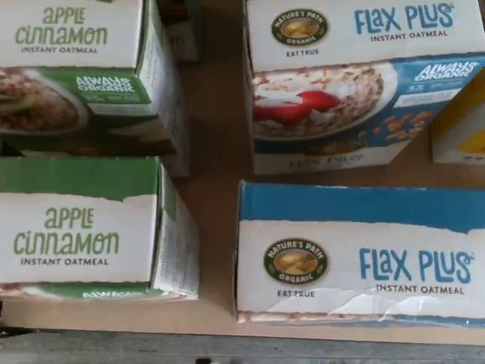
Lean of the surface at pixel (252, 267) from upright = 85°
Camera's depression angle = 76°
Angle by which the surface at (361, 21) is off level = 1°
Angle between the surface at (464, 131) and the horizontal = 90°
